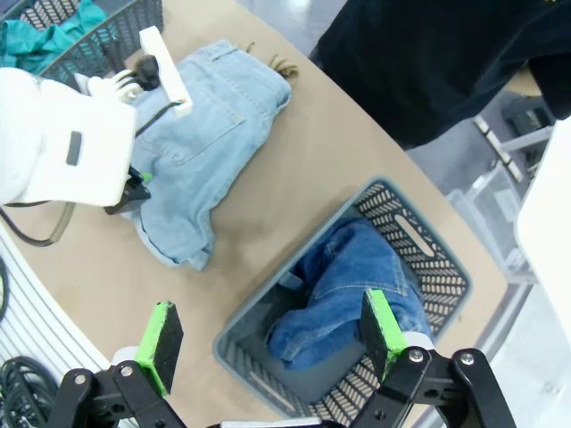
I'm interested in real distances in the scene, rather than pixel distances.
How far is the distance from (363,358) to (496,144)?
5.906 ft

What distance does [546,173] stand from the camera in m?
0.648

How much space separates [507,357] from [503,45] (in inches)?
68.70

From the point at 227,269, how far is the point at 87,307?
23.3 cm

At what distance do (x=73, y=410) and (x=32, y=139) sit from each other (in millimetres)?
144

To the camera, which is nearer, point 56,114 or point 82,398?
point 82,398

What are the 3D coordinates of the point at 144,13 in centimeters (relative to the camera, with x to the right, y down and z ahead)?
(-22.6, -33.4, 40.5)

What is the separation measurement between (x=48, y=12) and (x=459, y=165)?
1889mm

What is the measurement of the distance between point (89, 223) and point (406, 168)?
536 mm

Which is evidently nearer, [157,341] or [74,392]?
[74,392]

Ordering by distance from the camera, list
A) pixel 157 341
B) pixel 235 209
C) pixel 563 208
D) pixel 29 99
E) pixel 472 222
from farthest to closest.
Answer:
pixel 472 222, pixel 563 208, pixel 235 209, pixel 29 99, pixel 157 341

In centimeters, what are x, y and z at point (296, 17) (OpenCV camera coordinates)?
(6.0, -112.2, 152.1)

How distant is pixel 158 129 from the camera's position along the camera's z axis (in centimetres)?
39.2

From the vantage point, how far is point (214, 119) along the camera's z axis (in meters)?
0.409

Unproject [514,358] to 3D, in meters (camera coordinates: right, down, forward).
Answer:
(1.256, 0.741, 1.349)

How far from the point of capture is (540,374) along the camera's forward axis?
1.120 m

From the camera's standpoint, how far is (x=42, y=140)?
14.4 centimetres

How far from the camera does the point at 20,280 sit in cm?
51.9

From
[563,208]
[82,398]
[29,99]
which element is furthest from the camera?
[563,208]

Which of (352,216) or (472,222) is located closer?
(352,216)

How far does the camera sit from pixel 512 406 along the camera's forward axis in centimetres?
112.0

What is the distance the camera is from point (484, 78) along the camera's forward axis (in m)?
0.386

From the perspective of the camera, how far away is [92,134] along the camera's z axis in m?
0.162
